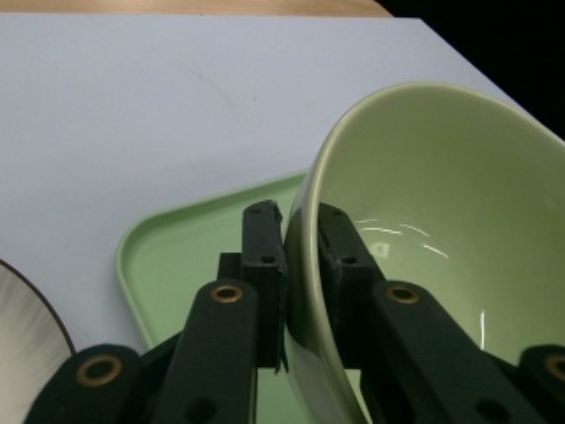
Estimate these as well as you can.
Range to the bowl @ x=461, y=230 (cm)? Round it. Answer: 17 centimetres
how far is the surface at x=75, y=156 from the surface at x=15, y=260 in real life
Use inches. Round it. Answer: 3 inches
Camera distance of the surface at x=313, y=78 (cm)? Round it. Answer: 40 centimetres
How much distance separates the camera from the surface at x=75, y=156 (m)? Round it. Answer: 0.23 metres
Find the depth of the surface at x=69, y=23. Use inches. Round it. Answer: 12 inches
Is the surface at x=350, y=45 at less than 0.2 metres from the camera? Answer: No
